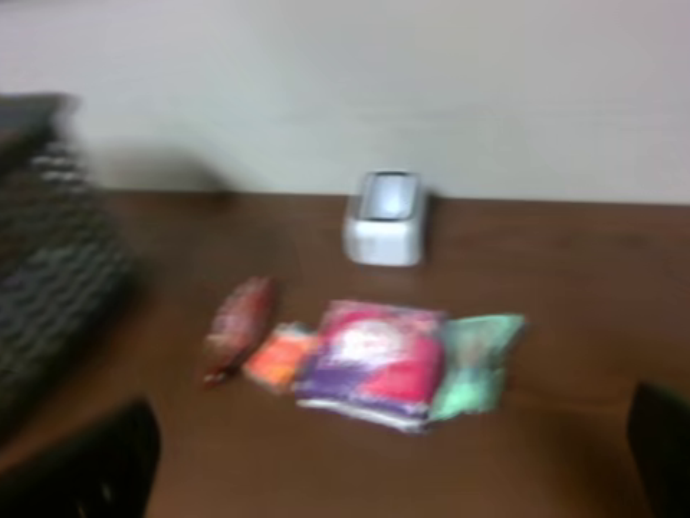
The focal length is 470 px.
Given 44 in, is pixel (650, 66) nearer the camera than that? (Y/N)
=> Y
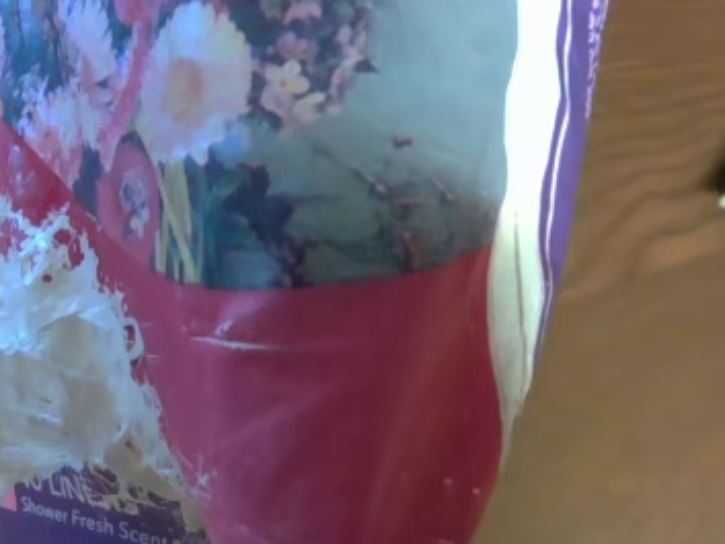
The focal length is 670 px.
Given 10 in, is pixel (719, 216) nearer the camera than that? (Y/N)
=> N
